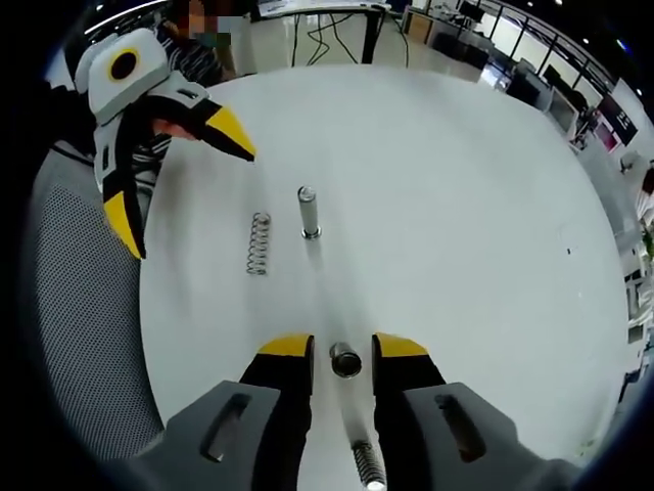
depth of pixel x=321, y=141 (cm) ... 23.4
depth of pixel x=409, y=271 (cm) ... 17.6
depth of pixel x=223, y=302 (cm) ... 15.7
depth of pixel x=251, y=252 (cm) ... 17.6
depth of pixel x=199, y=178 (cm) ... 20.8
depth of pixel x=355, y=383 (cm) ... 13.8
